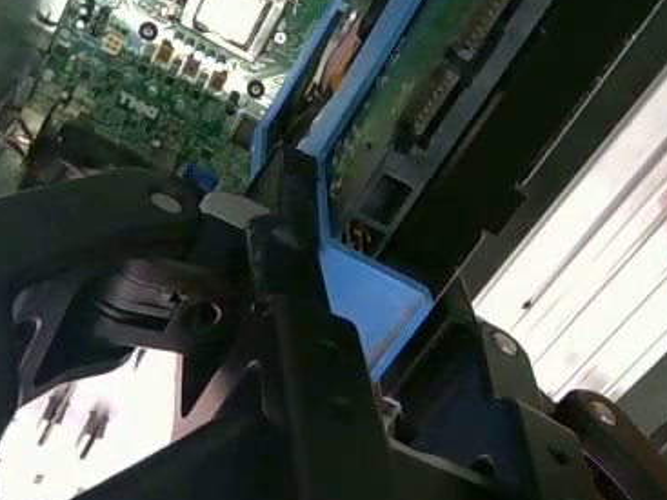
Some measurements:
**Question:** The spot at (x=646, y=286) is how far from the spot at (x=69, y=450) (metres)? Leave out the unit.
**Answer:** 0.513

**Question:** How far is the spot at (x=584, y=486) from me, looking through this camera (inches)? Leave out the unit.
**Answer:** 3.7

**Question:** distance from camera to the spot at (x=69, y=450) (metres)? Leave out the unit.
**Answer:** 0.632

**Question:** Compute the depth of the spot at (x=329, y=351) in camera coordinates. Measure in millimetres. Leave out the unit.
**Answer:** 92

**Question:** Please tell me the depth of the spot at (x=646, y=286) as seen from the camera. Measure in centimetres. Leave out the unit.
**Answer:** 58.8

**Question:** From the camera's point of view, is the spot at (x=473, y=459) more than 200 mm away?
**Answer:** No.

